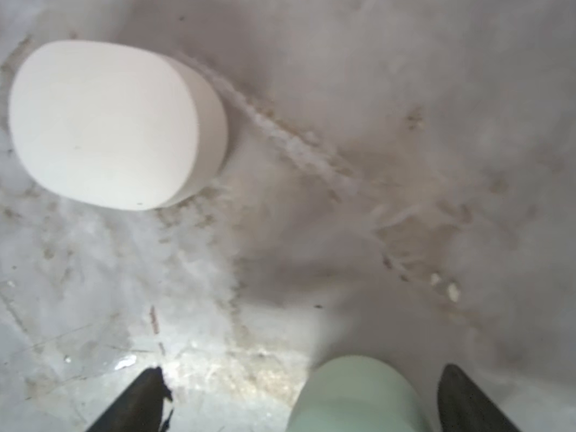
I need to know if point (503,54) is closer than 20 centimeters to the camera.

Yep.

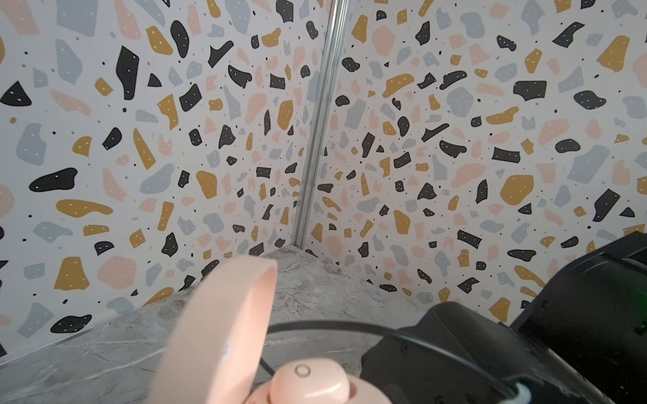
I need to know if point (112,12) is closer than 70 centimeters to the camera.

Yep.

